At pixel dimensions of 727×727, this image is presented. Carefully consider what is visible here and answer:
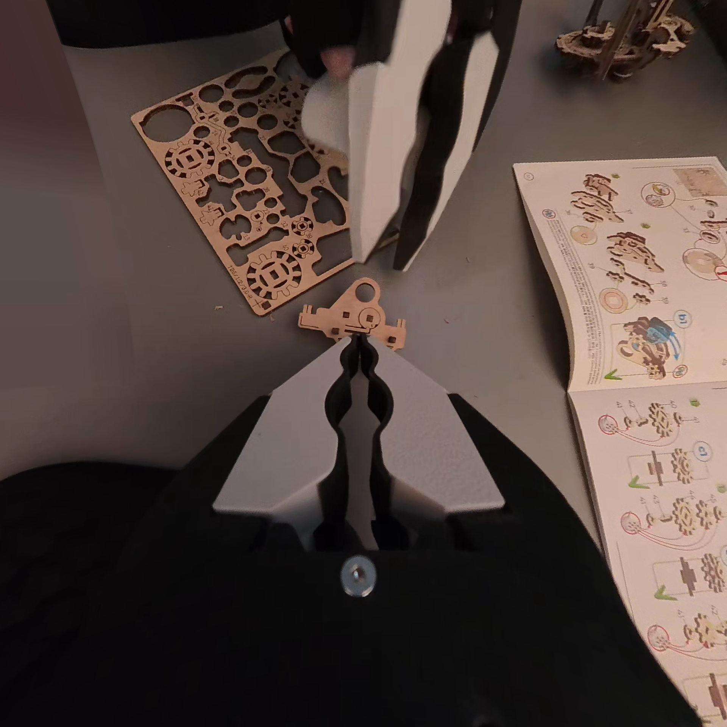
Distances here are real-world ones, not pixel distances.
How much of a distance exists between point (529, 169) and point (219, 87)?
0.700 feet

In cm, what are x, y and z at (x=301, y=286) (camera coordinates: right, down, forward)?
(-3.5, -4.3, 17.1)

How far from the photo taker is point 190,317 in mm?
168

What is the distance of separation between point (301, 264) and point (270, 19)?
0.202m

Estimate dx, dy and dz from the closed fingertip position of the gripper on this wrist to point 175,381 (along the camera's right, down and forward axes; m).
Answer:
(-0.097, 0.022, 0.006)

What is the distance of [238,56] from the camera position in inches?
8.44

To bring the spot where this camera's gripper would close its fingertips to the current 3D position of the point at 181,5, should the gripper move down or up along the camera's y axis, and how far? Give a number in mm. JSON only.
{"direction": "up", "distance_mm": 230}

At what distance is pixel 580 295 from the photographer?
162 mm

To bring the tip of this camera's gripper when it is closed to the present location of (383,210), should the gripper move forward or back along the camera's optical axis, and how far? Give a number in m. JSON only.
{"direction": "back", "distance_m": 0.029}

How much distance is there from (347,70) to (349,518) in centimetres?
19.0

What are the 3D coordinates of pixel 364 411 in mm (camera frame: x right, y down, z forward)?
(0, 25, 160)

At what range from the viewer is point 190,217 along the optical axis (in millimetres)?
183

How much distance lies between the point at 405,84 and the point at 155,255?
156 millimetres

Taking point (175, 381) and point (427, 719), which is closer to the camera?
point (427, 719)

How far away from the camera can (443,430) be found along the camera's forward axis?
0.083m

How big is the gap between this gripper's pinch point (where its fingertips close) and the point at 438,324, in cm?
4.9

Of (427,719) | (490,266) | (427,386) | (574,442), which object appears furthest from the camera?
(490,266)

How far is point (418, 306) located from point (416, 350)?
2.6 cm

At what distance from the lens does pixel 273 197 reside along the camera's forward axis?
0.605 ft

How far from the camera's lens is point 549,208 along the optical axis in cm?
18.7

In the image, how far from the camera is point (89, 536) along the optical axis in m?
0.124

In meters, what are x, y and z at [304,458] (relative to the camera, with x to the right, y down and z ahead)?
(-0.015, 0.023, 0.075)

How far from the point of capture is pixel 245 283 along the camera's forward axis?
17.0 cm

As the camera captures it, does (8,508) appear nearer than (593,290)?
Yes

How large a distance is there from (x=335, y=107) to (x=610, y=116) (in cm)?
21.4

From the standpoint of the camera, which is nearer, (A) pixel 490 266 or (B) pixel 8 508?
(B) pixel 8 508

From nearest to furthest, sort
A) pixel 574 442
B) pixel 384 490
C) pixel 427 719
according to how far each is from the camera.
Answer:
pixel 427 719, pixel 384 490, pixel 574 442
